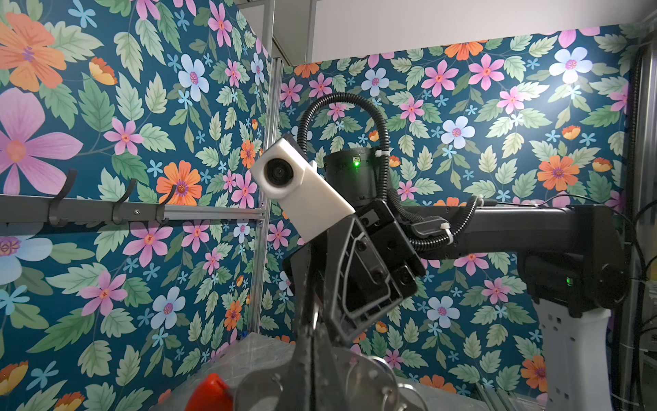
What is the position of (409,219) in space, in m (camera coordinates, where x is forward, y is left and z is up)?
(0.253, -0.103, -0.011)

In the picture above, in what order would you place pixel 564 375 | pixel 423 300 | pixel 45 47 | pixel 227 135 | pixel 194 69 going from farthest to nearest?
pixel 423 300, pixel 227 135, pixel 194 69, pixel 564 375, pixel 45 47

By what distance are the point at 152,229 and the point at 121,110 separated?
0.716 feet

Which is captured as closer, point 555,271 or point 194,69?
point 555,271

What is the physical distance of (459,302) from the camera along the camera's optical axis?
68.3 centimetres

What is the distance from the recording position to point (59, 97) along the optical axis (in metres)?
0.33

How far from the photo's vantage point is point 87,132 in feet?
1.20

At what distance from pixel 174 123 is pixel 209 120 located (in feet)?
0.35

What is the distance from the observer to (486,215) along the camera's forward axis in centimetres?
26.8

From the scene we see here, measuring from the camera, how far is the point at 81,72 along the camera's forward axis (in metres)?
0.35

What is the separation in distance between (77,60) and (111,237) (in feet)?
0.88

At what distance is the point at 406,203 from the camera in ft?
2.39

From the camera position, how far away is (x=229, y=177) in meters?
0.69

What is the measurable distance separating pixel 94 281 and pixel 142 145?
0.24 m

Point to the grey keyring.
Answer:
(355, 386)

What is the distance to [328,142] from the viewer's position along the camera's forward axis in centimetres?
81.1

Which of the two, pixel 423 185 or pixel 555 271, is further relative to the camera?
pixel 423 185

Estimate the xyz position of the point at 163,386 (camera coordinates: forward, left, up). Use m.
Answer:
(0.531, 0.350, -0.386)
